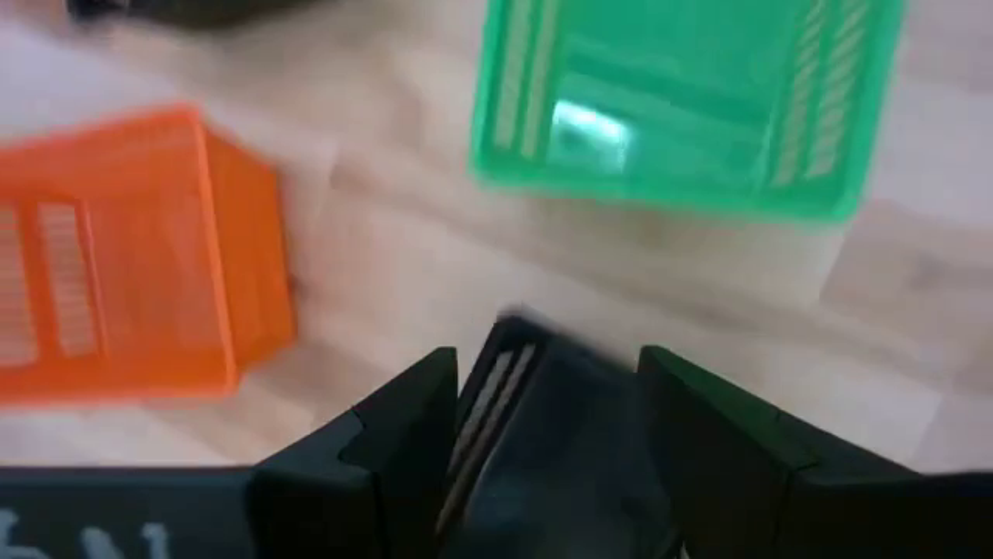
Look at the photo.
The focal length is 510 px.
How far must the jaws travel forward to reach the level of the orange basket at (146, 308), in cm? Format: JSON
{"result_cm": 15.2}
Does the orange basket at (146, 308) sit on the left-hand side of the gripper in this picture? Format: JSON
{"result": true}
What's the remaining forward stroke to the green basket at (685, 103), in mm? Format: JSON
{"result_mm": 114}
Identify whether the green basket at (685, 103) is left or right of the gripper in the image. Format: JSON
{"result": "right"}
